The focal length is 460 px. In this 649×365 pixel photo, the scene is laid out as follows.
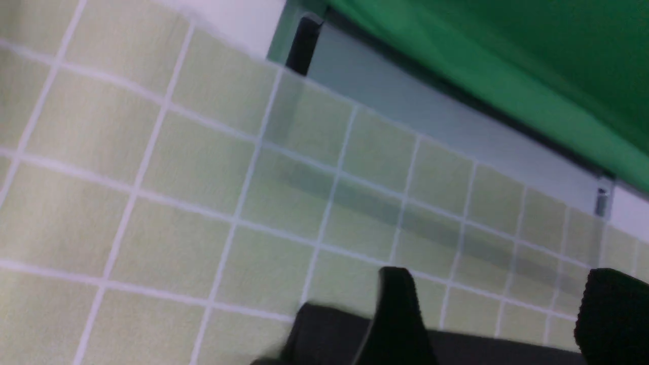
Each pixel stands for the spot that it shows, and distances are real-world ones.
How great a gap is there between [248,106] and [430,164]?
4.60 inches

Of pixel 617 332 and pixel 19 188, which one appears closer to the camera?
pixel 617 332

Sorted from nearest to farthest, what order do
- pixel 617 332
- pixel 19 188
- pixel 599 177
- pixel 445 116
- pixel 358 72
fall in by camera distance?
pixel 617 332
pixel 19 188
pixel 358 72
pixel 445 116
pixel 599 177

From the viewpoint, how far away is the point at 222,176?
0.721ft

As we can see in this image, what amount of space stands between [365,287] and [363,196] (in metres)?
0.051

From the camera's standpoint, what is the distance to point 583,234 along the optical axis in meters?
0.343

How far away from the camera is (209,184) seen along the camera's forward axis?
217 millimetres

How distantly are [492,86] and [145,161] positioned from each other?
20.5 centimetres

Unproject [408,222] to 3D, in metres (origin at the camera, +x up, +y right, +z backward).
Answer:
(-0.020, 0.048, -0.269)

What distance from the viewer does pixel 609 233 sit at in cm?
35.9

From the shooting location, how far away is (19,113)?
0.183 m

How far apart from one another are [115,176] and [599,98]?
303 mm

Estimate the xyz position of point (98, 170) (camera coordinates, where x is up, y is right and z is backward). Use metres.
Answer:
(0.008, -0.097, -0.196)

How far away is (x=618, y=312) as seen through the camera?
0.103 meters

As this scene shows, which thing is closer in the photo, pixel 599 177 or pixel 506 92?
pixel 506 92

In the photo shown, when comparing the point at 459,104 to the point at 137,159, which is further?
the point at 459,104

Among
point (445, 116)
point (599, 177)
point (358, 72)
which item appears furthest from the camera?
point (599, 177)

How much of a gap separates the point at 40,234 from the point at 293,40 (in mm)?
148

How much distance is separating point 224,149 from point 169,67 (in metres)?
0.044

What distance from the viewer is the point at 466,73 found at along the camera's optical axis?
0.895 ft

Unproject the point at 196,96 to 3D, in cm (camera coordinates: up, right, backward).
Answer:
(4.3, -6.1, -21.6)

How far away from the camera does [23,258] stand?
182 millimetres

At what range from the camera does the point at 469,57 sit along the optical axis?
0.274 m
